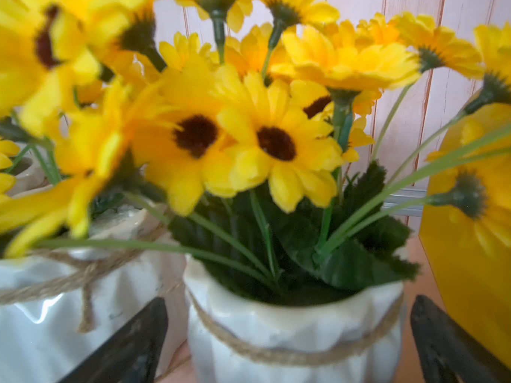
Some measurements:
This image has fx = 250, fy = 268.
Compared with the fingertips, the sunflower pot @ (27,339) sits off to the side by 0.10 metres left.
